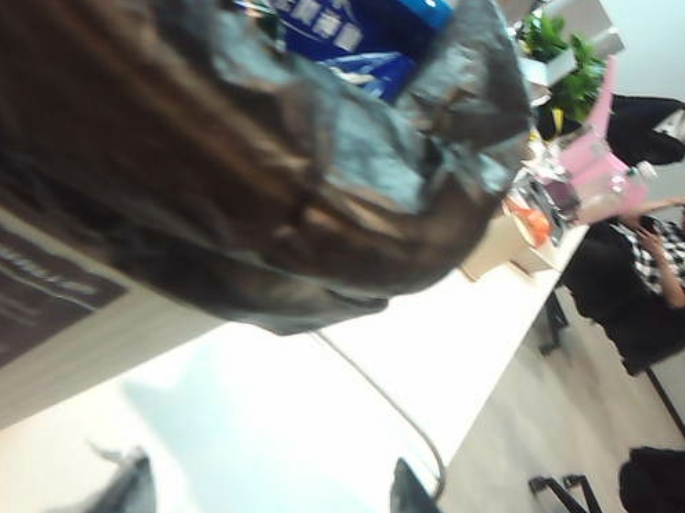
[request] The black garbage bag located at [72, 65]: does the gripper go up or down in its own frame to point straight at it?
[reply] up
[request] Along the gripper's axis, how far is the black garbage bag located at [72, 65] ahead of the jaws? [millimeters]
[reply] 24
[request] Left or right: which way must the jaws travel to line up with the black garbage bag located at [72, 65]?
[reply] left
